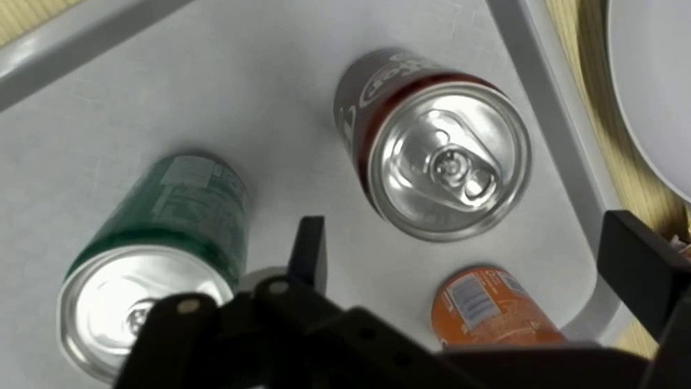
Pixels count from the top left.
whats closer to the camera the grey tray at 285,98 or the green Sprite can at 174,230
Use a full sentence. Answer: Of the grey tray at 285,98 and the green Sprite can at 174,230, the lower depth value goes to the green Sprite can.
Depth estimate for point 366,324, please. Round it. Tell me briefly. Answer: Point 366,324 appears at a camera distance of 9cm.
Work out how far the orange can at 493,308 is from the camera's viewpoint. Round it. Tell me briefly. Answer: The depth of the orange can at 493,308 is 25cm.
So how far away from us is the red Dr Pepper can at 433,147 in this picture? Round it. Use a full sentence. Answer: From the lens, the red Dr Pepper can at 433,147 is about 15cm away.
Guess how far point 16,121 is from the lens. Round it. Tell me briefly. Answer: The estimated depth of point 16,121 from the camera is 24cm.
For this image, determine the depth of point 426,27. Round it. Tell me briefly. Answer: Along the camera's viewing axis, point 426,27 is 24cm out.
